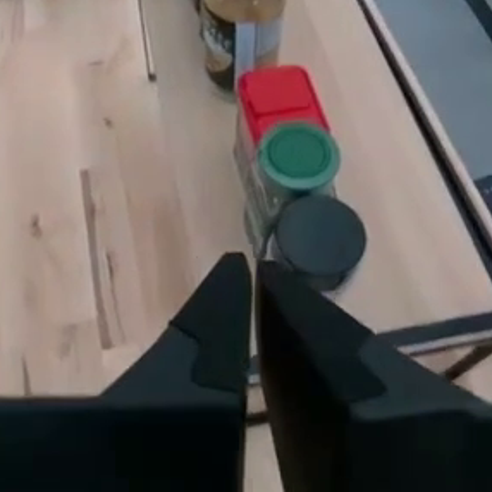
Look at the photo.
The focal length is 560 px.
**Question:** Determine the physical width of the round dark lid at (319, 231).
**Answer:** about 4.4 centimeters

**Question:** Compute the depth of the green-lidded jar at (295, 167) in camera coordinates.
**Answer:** about 29.6 centimeters

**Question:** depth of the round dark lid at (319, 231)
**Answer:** about 27.3 centimeters

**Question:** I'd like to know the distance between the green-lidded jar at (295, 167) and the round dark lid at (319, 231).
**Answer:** about 4.1 centimeters

